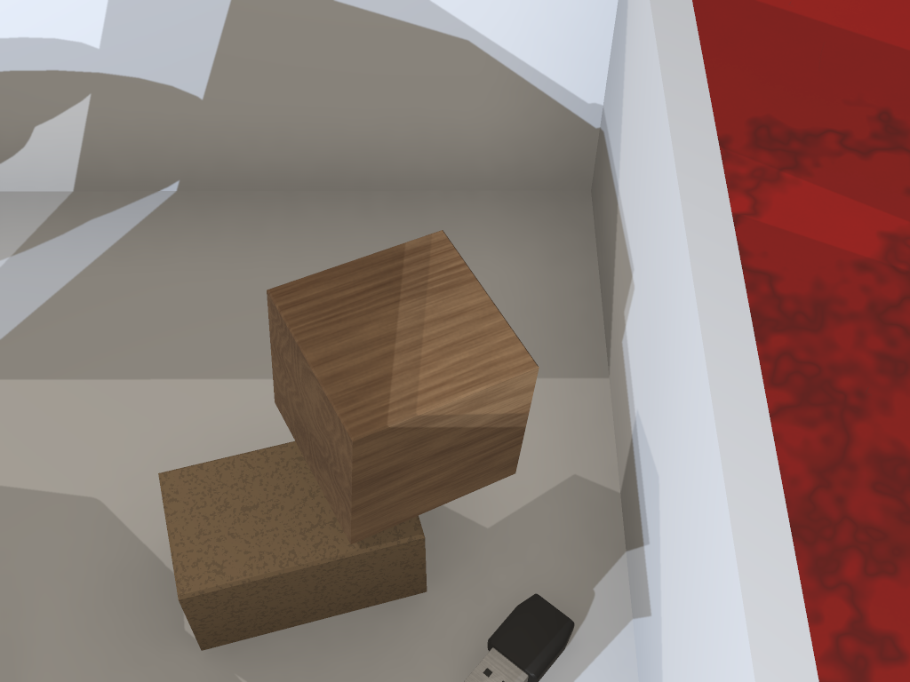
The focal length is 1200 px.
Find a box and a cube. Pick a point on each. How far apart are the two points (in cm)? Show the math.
Box: pixel (275, 549), depth ≈ 30.0 cm
Cube: pixel (399, 382), depth ≈ 27.1 cm
Offset across the image ≈ 5.4 cm
Depth offset = 30.0 - 27.1 = 2.9 cm
Total distance = √(offset across the image² + depth offset²) = √(5.4² + 2.9²) = 6.1 cm
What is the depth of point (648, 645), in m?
0.301
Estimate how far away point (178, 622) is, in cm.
32.5
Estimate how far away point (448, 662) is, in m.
0.319
